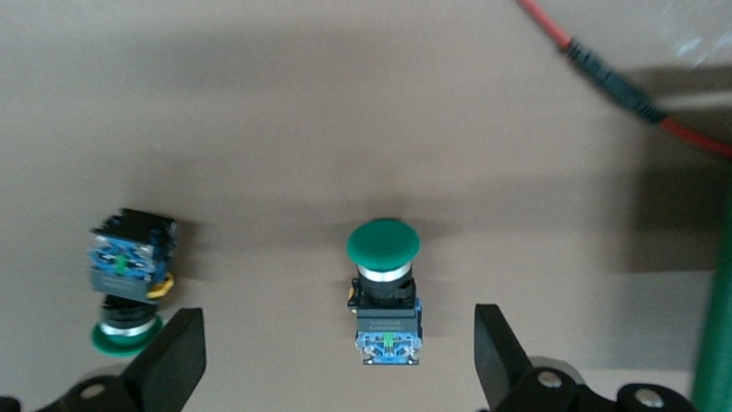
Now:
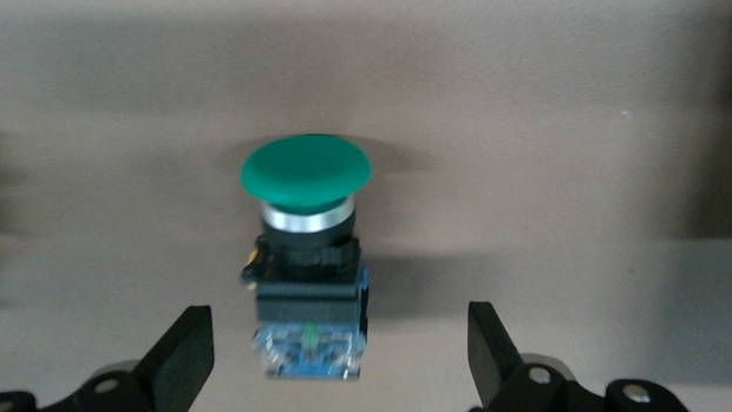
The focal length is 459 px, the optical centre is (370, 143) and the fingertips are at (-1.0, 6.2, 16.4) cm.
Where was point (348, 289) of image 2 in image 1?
[410, 311]
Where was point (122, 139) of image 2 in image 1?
[269, 225]
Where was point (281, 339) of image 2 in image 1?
[371, 341]
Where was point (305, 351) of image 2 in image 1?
[385, 348]
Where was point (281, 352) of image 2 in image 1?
[371, 349]
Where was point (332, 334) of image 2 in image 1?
[401, 338]
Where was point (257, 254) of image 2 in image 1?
[354, 291]
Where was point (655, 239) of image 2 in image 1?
[608, 272]
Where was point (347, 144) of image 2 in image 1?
[405, 226]
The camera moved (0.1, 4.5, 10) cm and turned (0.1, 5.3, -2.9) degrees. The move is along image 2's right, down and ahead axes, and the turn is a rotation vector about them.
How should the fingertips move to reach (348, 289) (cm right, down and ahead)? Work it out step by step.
In image 1: (410, 311)
Lens distortion: small, but there's too little parallax to triangulate reliably
Depth ≈ 14.2 cm
Right of the camera = (x - centre x) × depth / focal length = (348 - 370) × 14.2 / 459 = -0.7 cm
Down from the camera = (y - centre y) × depth / focal length = (289 - 143) × 14.2 / 459 = 4.5 cm
Offset = (right, down, depth) - fingertips = (-0.7, 4.5, 14.2) - (-1.0, 6.2, 16.4) = (0.3, -1.7, -2.2) cm
Between the fingers? no
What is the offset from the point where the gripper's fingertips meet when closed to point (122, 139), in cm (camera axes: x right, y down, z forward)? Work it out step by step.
In image 1: (269, 225)
Lens distortion: small
With the camera's turn undone = (269, 225) rotated by (-0.1, -5.3, 2.9) degrees = (219, 221)
Shift in x = 219 - 122 = 97 px
Pixels from centre = 219 - 370 = -151 px
Depth = (focal length × move right - pixels from centre × move ahead) / shift = (459 × 0.1 - (-151) × 10) / 97 = (45.9 - (-1510)) / 97 = 1555.9 / 97 = 16.0 cm
Right of the camera = (x - centre x) × depth / focal length = (122 - 370) × 16.0 / 459 = -8.6 cm
Down from the camera = (y - centre y) × depth / focal length = (139 - 143) × 16.0 / 459 = -0.1 cm
Offset = (right, down, depth) - fingertips = (-8.6, -0.1, 16.0) - (-1.0, 6.2, 16.4) = (-7.6, -6.3, -0.4) cm
Between the fingers? no
